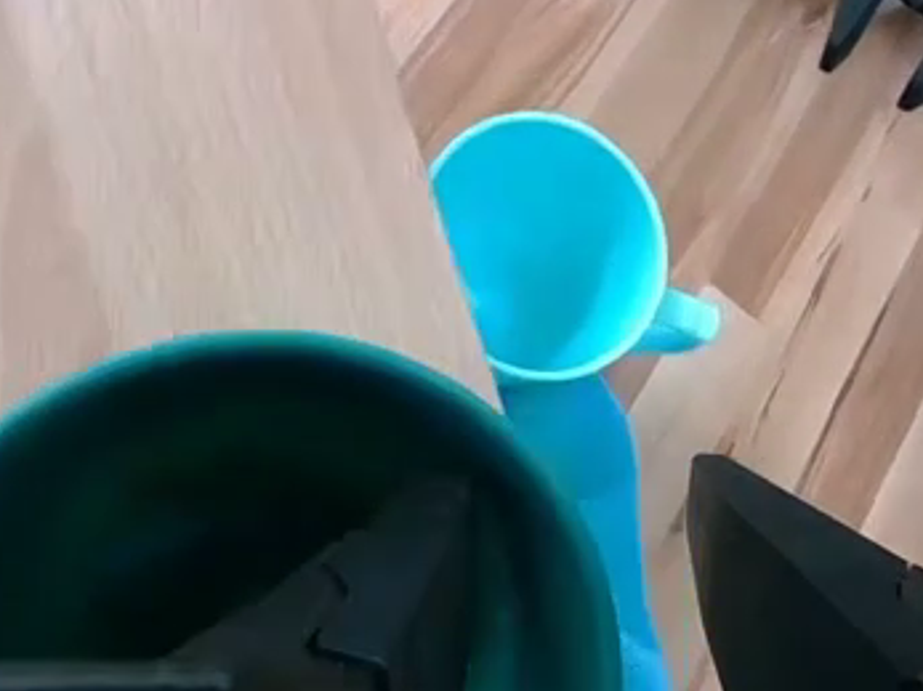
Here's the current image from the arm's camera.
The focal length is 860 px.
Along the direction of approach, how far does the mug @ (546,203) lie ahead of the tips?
I'd say 8.2 inches.
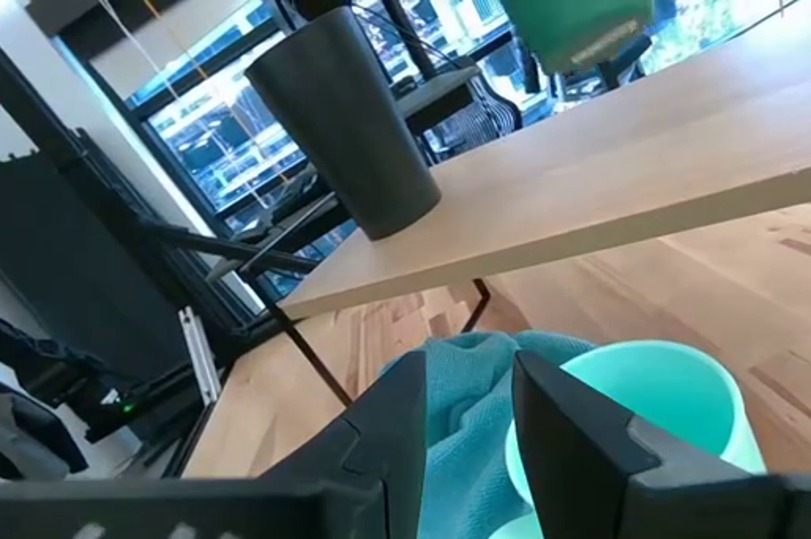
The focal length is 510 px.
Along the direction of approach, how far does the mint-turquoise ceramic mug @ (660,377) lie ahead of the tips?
I'd say 3.7 inches.
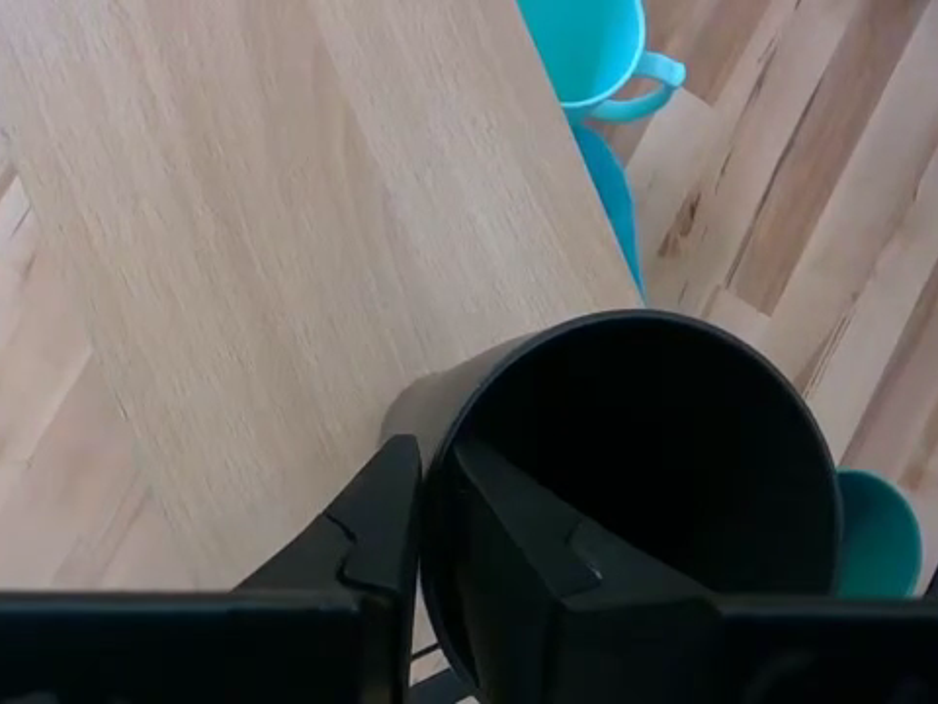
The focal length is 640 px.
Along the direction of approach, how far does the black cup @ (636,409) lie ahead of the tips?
I'd say 1.2 inches.
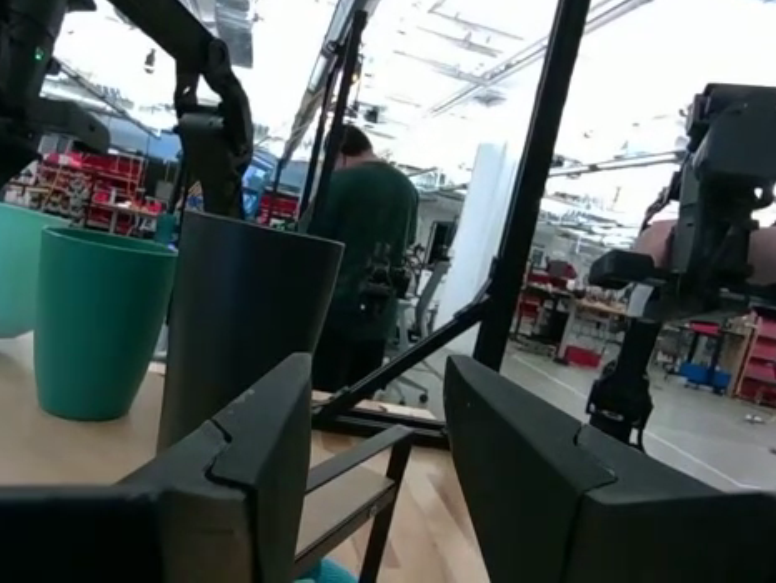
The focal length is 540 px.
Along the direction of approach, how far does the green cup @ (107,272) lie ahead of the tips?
I'd say 7.0 inches.
